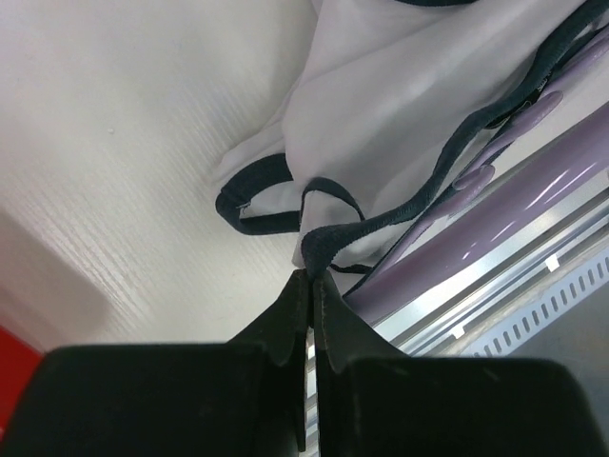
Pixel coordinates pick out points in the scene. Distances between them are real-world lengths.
point-to-point distance pixel <242, 335>–pixel <126, 372> - 53 millimetres.
point-to-point distance pixel <504, 295>–pixel <269, 208> - 226 millimetres.
point-to-point distance pixel <248, 232>–pixel <194, 168> - 52 millimetres.
pixel <557, 226> camera range - 321 millimetres.
